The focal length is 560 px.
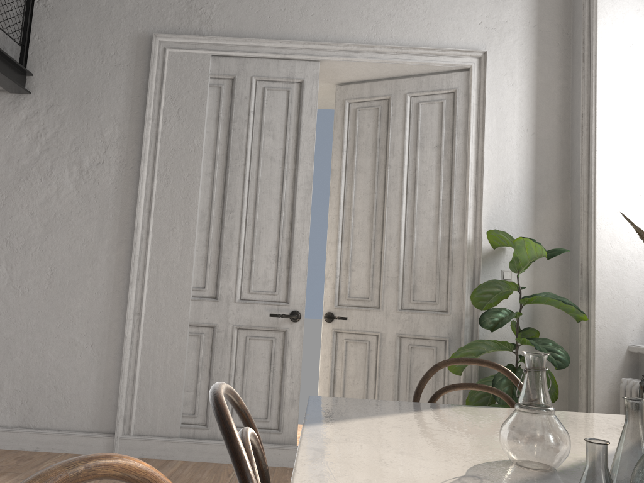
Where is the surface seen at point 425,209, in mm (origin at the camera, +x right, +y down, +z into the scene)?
(745, -263, 4017)

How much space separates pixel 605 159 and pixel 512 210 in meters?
0.66

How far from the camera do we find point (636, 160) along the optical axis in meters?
3.52

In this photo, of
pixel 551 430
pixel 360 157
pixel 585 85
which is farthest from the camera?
pixel 360 157

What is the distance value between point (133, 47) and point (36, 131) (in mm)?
909

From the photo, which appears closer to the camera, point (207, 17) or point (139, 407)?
point (139, 407)

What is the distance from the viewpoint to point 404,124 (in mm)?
4139

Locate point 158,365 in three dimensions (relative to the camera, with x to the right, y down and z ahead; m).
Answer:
(-1.11, 0.80, 3.78)

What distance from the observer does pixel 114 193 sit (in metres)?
3.91

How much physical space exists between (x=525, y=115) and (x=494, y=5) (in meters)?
0.84

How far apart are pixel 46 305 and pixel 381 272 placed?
2.35 m

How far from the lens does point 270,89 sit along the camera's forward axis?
4016mm

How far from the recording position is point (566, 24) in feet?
13.1

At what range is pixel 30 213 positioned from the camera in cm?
390

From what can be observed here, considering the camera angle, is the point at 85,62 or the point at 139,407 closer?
the point at 139,407

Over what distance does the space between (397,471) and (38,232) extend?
360 cm

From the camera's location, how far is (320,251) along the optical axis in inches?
1781

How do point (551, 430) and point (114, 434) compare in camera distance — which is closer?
point (551, 430)

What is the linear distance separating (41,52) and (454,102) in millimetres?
2998

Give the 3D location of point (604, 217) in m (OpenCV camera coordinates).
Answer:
(1.77, -0.18, 3.48)

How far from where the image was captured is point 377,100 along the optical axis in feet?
14.0

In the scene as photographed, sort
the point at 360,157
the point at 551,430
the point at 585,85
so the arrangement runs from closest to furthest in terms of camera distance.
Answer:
1. the point at 551,430
2. the point at 585,85
3. the point at 360,157

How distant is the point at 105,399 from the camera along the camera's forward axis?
3.75 m
